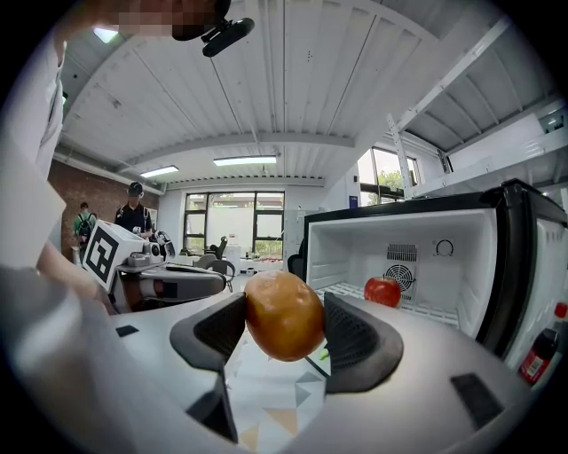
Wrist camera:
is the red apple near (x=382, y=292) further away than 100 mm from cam yep
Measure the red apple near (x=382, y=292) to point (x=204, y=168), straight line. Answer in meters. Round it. 4.07 m
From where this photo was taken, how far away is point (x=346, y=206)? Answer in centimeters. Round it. 389 cm
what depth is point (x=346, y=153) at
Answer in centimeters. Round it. 237 cm
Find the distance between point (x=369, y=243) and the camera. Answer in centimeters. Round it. 40 cm
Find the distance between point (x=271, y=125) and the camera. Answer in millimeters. 1811 mm
